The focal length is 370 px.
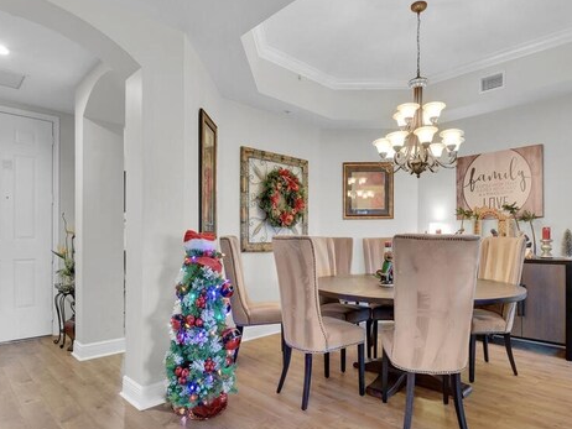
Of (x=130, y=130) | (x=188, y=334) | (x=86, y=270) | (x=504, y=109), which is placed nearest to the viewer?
(x=188, y=334)

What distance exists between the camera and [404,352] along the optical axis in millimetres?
2010

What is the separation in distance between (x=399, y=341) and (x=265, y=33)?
2.94m

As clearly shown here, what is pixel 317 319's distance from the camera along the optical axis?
91.2 inches

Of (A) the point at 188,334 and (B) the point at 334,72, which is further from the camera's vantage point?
(B) the point at 334,72

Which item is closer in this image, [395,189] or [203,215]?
[203,215]

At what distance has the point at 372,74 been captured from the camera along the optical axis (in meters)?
4.30

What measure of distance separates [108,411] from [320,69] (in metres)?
3.77

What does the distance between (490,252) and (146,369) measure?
9.70ft

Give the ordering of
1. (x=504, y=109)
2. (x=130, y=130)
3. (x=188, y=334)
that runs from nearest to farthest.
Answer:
(x=188, y=334), (x=130, y=130), (x=504, y=109)

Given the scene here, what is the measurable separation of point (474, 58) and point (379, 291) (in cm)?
289

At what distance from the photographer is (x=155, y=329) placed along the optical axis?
2.47 meters

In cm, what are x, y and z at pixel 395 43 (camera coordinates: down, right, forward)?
(-161, 105, 360)

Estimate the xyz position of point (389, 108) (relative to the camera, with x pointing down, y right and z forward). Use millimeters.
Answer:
(-1260, 1241, 4466)

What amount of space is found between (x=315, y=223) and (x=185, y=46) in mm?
2661

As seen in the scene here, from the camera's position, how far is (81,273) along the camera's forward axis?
133 inches

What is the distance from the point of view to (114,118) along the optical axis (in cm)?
355

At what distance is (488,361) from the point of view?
3128 mm

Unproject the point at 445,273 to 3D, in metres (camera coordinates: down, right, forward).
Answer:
(0.32, 0.84, 1.89)

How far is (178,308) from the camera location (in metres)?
2.23

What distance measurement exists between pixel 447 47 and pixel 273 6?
2.13 m

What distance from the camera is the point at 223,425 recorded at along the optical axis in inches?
83.2
